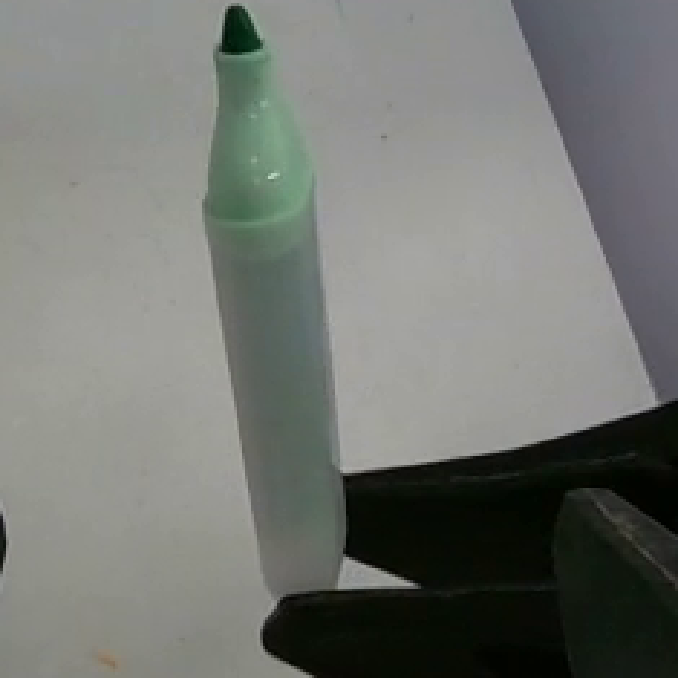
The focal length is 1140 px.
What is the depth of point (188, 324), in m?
0.432
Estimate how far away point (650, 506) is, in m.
0.199
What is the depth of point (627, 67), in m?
0.735
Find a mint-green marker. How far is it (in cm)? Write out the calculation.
Position in the image: (261, 177)
Opposite edges: (221, 304), (321, 295)
Span in the image = √((321 - 221)² + (304 - 295)²) = 100 px
Physical span ≈ 1.4 cm
Depth = focal length · physical span / span in the image = 1140 · 1.4 / 100 = 16.0 cm
